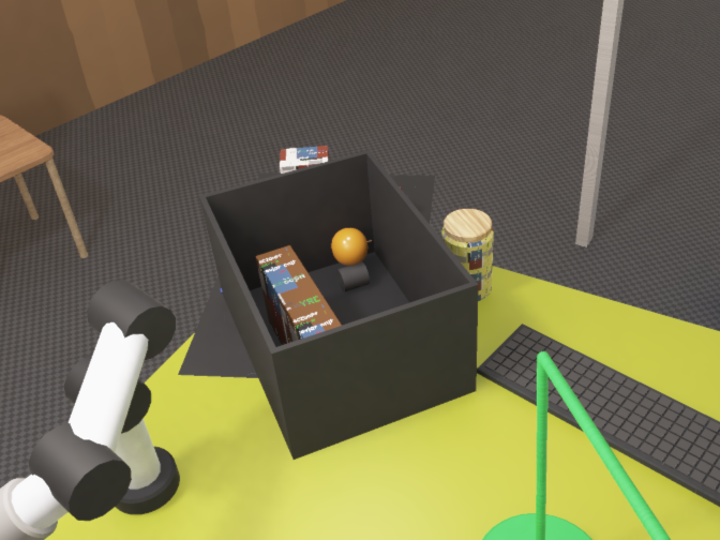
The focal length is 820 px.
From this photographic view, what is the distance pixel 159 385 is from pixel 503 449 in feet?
1.827

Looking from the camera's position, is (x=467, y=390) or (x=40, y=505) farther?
(x=467, y=390)

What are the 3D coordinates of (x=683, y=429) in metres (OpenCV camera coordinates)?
(0.466, 0.230, 1.168)

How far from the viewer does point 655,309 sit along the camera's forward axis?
8.906 ft

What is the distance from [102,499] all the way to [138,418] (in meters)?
0.178

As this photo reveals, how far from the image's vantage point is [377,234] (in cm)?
150.4

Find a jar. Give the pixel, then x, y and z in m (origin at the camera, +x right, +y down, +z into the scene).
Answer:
[471, 244], at (0.184, -0.041, 1.348)

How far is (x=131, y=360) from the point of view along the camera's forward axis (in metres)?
0.984

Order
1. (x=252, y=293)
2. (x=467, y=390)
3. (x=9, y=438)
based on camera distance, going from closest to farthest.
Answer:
(x=467, y=390), (x=252, y=293), (x=9, y=438)

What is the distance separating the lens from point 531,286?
145.6cm

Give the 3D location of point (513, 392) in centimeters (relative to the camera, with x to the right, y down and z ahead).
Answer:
(23.8, 19.0, 126.4)

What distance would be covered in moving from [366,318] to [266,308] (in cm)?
35.1

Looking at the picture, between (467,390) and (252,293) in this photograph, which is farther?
(252,293)

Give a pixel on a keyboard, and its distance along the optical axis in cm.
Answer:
[641,421], 118.9 cm

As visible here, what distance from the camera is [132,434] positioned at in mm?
1087

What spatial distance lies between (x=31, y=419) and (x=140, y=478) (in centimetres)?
159.6

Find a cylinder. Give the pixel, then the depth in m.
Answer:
(353, 276), 1.455 m

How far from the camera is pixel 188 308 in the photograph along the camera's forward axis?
2.902 m

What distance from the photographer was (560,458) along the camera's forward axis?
1.168 m

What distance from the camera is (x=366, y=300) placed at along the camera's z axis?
1.456m
